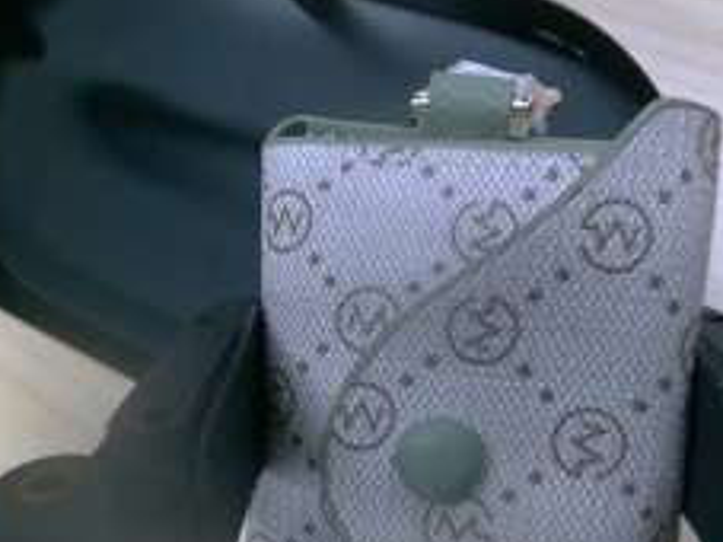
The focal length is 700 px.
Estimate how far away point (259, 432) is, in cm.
8.6
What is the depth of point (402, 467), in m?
0.073
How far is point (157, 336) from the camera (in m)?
0.260
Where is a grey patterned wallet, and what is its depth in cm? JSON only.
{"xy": [482, 278], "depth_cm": 7.0}
